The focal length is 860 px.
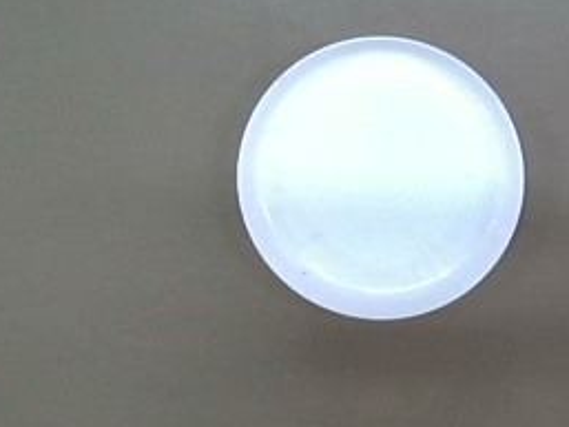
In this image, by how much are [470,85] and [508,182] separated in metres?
0.07

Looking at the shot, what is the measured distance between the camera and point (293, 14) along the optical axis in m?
0.56

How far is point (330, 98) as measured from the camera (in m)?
0.56

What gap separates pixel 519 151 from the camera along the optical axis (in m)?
0.53

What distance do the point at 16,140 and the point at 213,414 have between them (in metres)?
0.23

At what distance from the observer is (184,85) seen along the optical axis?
579 millimetres

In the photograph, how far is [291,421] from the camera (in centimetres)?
61.0

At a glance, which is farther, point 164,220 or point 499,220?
point 164,220

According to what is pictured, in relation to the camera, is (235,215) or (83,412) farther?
(83,412)

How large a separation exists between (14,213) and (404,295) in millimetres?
267

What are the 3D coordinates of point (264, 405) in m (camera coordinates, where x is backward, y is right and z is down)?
(-0.611, -0.012, 0.134)

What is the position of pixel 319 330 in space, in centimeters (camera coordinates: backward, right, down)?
(-59.5, 2.6, 8.1)

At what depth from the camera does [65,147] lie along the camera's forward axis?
59.9 cm

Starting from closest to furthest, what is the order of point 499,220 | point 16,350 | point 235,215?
point 499,220 → point 235,215 → point 16,350

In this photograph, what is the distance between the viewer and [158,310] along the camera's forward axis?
0.61 meters

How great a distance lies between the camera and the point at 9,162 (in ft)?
1.99

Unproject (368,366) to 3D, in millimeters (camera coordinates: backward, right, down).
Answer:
(-595, 59, 106)

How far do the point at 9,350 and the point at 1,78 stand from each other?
18.6 cm

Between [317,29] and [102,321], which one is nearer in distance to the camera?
[317,29]

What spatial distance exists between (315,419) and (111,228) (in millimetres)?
191

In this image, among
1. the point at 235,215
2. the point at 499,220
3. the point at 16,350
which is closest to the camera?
the point at 499,220

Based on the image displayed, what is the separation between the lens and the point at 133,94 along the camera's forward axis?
1.919 ft
